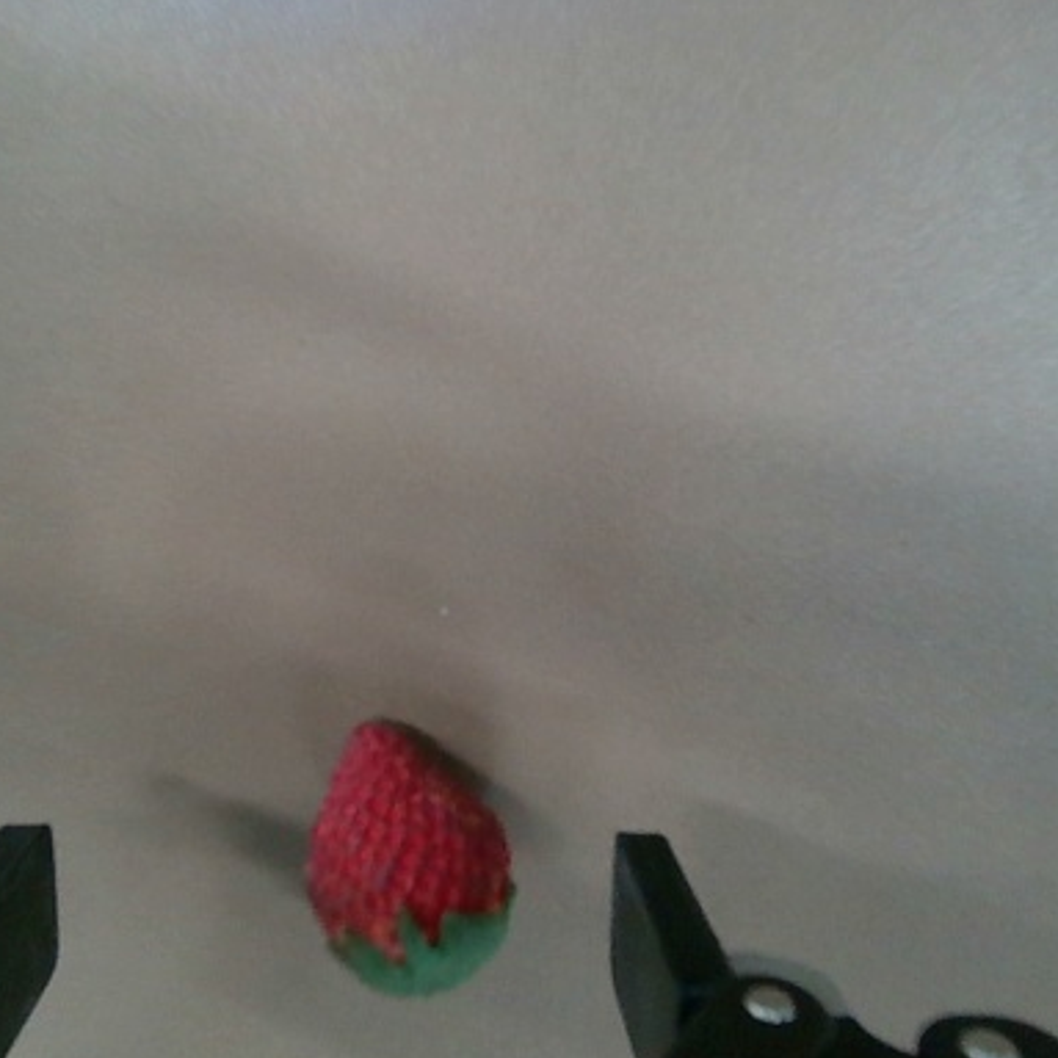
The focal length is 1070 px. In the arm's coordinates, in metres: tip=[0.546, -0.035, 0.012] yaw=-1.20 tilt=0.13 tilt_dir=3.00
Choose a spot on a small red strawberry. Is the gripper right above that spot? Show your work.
Small red strawberry: at (410, 852)
Spot straight below the gripper: (342, 865)
Error right in the image ≈ 0.011 m
Error up in the image ≈ 0.009 m
Image right, in the arm's axes = (cos(yaw), sin(yaw)) = (cos(-1.20), sin(-1.20)) = (0.362, -0.932)
Image up, in the arm's axes = (-sin(yaw), cos(yaw)) = (0.932, 0.362)
Move = error right × image right + error up × image up = 0.011 × (0.362, -0.932) + 0.009 × (0.932, 0.362) = (0.012, -0.007) m
Target = tip + move = (0.546, -0.035) + (0.012, -0.007) = (0.558, -0.042) m
Distance to move = √(0.012² + (-0.007)²) = 0.014 m
Lined up (within 0.02 m)? 0.014 < 0.02, so yes
